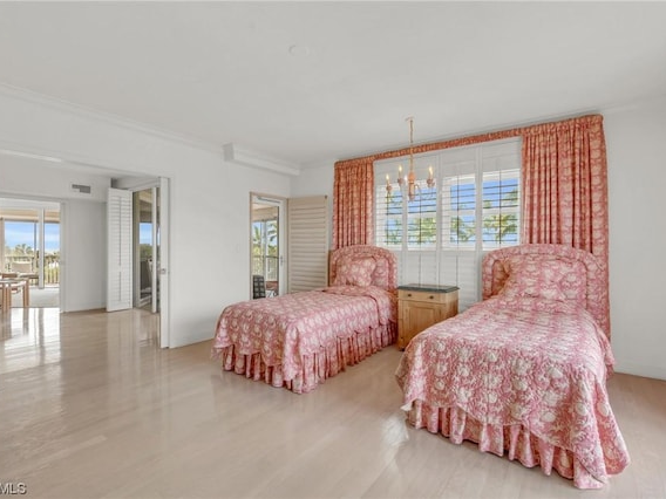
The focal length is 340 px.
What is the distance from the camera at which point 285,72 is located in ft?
9.10

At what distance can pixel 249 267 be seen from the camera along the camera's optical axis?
546cm

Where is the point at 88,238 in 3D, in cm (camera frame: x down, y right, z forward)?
(-23, -502, 689)

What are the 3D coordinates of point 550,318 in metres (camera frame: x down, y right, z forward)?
(0.59, 1.86, 2.99)

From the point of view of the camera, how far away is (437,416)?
7.79 feet

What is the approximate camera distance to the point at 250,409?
272cm

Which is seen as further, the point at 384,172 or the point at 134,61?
the point at 384,172

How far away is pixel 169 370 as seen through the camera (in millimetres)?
3535

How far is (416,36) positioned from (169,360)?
3952mm

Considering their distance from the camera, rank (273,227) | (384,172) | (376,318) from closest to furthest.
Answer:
1. (376,318)
2. (384,172)
3. (273,227)

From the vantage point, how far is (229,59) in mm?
2572

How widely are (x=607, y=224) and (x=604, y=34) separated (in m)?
1.97

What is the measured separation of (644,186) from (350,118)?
3007mm

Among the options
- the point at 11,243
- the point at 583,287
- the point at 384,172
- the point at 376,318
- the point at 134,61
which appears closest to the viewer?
the point at 134,61

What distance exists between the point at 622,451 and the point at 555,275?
6.46 ft

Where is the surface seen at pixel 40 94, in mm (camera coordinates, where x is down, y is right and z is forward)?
(-1440, -2713, 3102)

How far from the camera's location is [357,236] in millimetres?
5251

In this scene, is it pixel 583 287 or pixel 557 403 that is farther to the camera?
pixel 583 287

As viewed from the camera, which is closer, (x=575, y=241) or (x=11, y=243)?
(x=575, y=241)

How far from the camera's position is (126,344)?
14.5 ft

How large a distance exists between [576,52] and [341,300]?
2974mm

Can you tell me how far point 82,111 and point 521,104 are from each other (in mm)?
4436

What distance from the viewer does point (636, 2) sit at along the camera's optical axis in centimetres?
206
